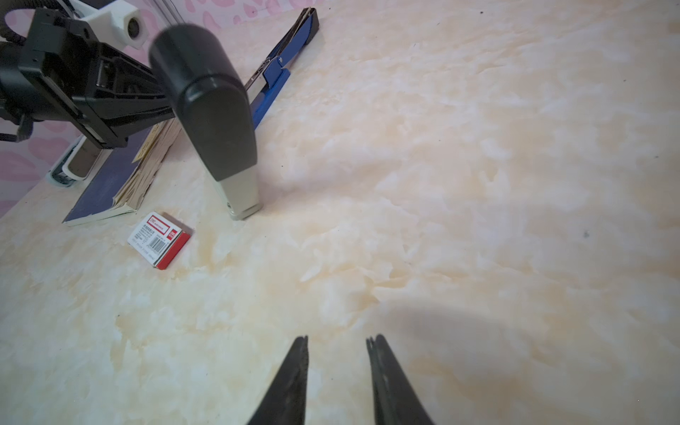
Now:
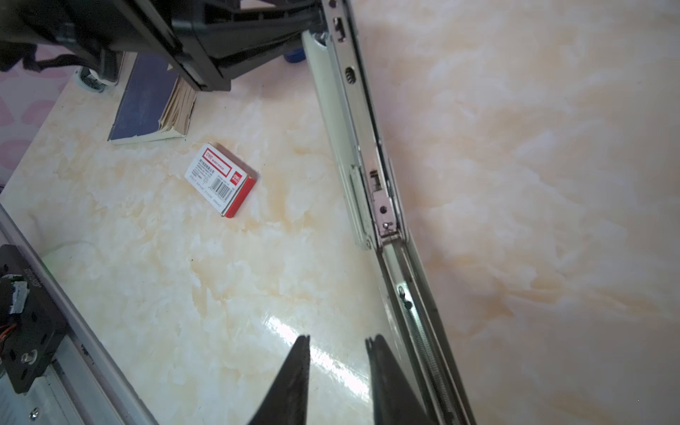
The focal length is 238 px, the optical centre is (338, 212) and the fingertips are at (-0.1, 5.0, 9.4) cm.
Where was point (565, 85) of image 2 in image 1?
[402, 145]
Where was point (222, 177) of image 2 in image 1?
[160, 235]
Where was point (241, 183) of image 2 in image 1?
[175, 237]
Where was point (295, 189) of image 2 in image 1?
[222, 237]
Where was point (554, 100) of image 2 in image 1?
[396, 154]
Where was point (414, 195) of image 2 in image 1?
[310, 227]
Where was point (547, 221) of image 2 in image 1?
[396, 229]
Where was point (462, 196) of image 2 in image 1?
[343, 222]
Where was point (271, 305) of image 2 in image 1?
[186, 342]
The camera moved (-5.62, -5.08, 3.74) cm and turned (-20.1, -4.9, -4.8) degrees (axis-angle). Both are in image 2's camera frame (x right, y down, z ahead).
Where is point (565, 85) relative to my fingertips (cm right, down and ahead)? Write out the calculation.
Match in image 1: (402, 145)
Lens distortion: small
With the camera's turn undone = (402, 145) rotated by (20.1, 4.9, 4.8) degrees = (450, 45)
Parallax in x = 450 − 565 = -115 px
Pixels from centre = 450 − 338 = 112 px
Depth = (focal length × move right − pixels from centre × move ahead) / parallax = (238 × (-5.62) − 112 × 3.74) / (-115) = (-1337.56 − 418.88) / (-115) = -1756.44 / (-115) = 15.3 cm
Right of the camera ≈ 14.7 cm
Down from the camera ≈ -7.7 cm
From the fingertips = (right, down, depth) − fingertips = (14.7, -7.7, 15.3) − (-0.1, 5.0, 9.4) = (14.8, -12.7, 5.9) cm
Would closing now pinch that exact spot? no
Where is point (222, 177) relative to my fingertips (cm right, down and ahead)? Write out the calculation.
Match in image 1: (160, 235)
Lens distortion: small, but non-square pixels can throw off triangulation
Estimated depth ≈ 21.1 cm
Right of the camera ≈ -10.2 cm
Down from the camera ≈ -2.9 cm
From the fingertips = (right, down, depth) − fingertips = (-10.2, -2.9, 21.1) − (-0.1, 5.0, 9.4) = (-10.1, -7.9, 11.7) cm
Would closing now pinch that exact spot? no
